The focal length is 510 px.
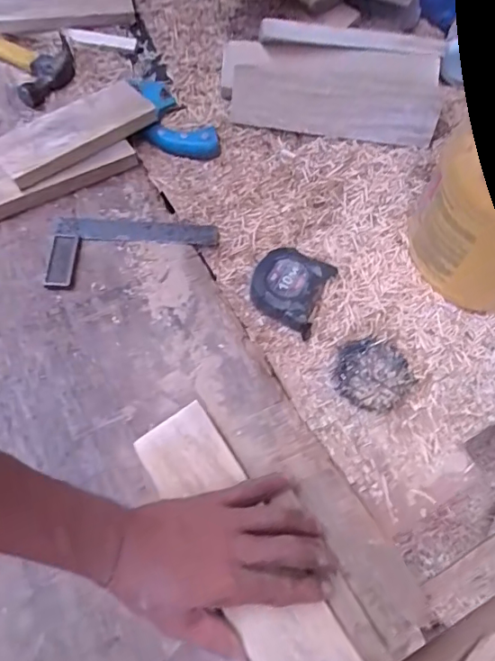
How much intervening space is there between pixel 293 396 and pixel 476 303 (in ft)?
0.781

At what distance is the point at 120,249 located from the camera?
23.59 inches

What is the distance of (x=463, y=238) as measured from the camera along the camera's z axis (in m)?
0.505

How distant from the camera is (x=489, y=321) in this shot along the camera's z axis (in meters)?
0.583

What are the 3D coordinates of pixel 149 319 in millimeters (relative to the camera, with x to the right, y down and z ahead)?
(-107, -12, 557)

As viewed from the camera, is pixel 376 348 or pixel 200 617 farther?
pixel 376 348

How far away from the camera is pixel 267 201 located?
25.79 inches

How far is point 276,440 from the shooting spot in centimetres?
50.5

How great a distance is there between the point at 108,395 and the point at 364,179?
1.345 ft

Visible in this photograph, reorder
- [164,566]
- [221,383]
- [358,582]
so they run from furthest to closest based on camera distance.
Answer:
[221,383], [358,582], [164,566]

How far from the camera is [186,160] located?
0.682m

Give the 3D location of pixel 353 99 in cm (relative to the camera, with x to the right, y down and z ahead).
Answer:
(13.6, -29.8, 65.6)

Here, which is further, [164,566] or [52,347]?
[52,347]

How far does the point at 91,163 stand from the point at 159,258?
0.508ft

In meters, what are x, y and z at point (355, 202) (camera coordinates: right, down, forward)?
(0.135, -0.161, 0.641)

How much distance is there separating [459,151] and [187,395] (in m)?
0.346

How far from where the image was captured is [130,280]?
0.576m

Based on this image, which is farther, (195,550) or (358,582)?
(358,582)

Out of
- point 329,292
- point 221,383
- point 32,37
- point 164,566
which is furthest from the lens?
point 32,37

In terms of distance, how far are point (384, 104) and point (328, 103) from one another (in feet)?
0.236

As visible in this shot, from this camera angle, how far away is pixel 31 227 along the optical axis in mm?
593

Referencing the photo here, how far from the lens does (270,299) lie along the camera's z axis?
557 millimetres

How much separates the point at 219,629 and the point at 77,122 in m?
0.561
